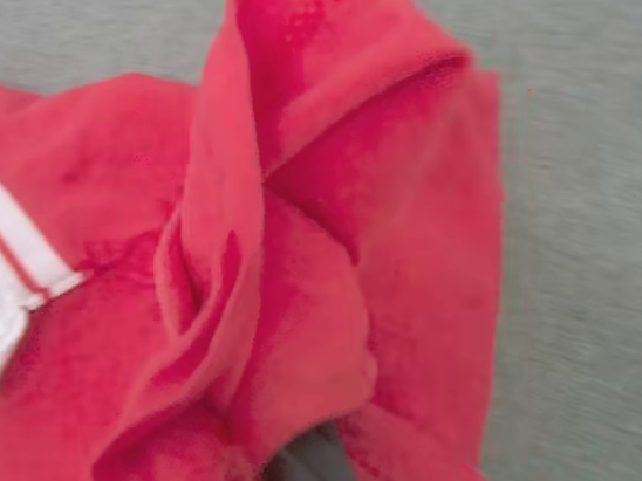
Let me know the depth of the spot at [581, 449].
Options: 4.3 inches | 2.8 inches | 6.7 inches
6.7 inches
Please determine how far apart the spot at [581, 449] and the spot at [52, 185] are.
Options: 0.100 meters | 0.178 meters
0.178 meters
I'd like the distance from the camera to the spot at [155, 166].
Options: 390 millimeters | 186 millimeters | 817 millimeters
186 millimeters
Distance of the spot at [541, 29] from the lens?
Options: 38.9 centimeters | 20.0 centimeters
20.0 centimeters
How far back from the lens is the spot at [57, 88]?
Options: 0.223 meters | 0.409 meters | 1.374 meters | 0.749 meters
0.223 meters
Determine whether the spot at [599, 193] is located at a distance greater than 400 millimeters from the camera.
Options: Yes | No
No
